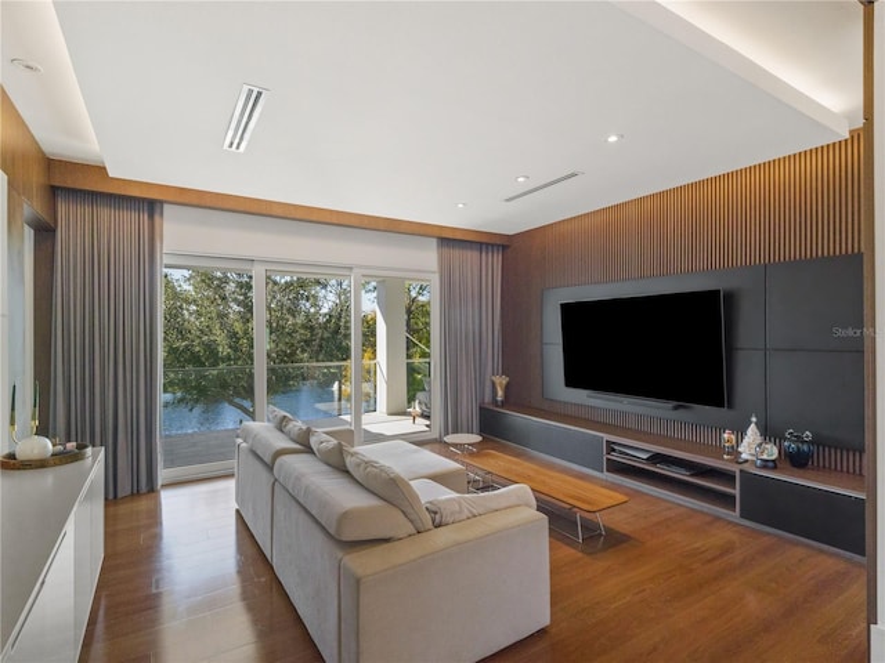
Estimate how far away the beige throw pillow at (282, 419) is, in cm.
335.7
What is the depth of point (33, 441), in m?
2.355
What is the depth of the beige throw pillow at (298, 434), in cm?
295.2
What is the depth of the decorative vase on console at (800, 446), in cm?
327.3
